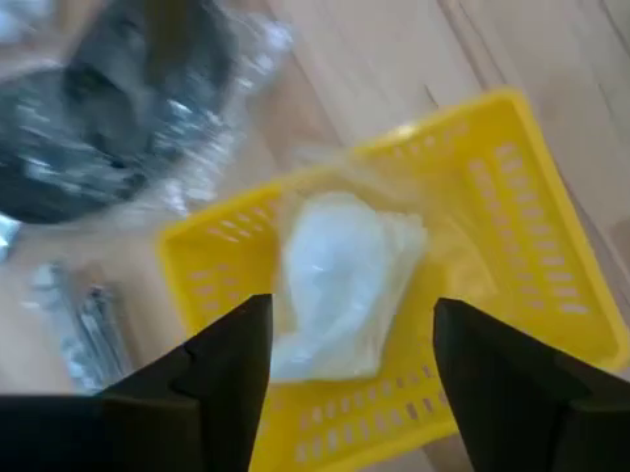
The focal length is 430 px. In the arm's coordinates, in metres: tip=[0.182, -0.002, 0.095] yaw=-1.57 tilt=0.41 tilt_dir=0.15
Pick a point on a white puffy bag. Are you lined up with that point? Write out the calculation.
White puffy bag: at (345, 283)
Where the gripper would land: (350, 293)
Gap right in the image ≈ -0.002 m
Gap up in the image ≈ 0.004 m
Image right, in the arm's axes = (cos(yaw), sin(yaw)) = (cos(-1.57), sin(-1.57)) = (0.001, -1.000)
Image up, in the arm's axes = (-sin(yaw), cos(yaw)) = (1.000, 0.001)
Move = gap right × image right + gap up × image up = -0.002 × (0.001, -1.000) + 0.004 × (1.000, 0.001) = (0.004, 0.002) m
Goal = tip + move = (0.182, -0.002) + (0.004, 0.002) = (0.186, 0.000) m
Length of the move = √(0.004² + 0.002²) = 0.004 m
Lined up (within 0.02 m)? 0.004 < 0.02, so yes
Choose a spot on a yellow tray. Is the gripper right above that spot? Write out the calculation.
Yellow tray: at (508, 197)
Where the gripper would land: (350, 293)
Gap right in the image ≈ 0.068 m
Gap up in the image ≈ 0.039 m
Image right, in the arm's axes = (cos(yaw), sin(yaw)) = (cos(-1.57), sin(-1.57)) = (0.001, -1.000)
Image up, in the arm's axes = (-sin(yaw), cos(yaw)) = (1.000, 0.001)
Move = gap right × image right + gap up × image up = 0.068 × (0.001, -1.000) + 0.039 × (1.000, 0.001) = (0.039, -0.068) m
Goal = tip + move = (0.182, -0.002) + (0.039, -0.068) = (0.221, -0.070) m
Length of the move = √(0.039² + (-0.068)²) = 0.078 m
Lined up (within 0.02 m)? 0.078 ≥ 0.02, so no
